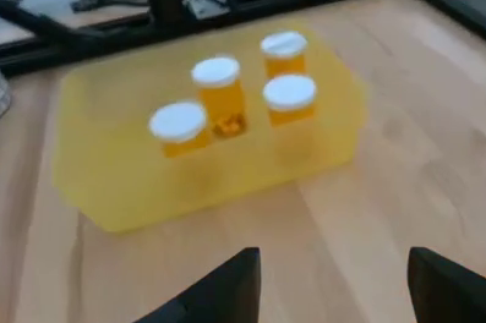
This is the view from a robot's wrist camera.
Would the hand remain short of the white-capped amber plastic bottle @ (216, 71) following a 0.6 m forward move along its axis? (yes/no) No
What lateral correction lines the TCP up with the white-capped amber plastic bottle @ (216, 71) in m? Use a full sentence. Measured sideways from the fingers, the position of the white-capped amber plastic bottle @ (216, 71) is 0.085 m to the left.
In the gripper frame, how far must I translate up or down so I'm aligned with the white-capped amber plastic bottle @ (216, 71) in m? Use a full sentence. To line the gripper up with the white-capped amber plastic bottle @ (216, 71) in its own frame, it must move 0.033 m up.
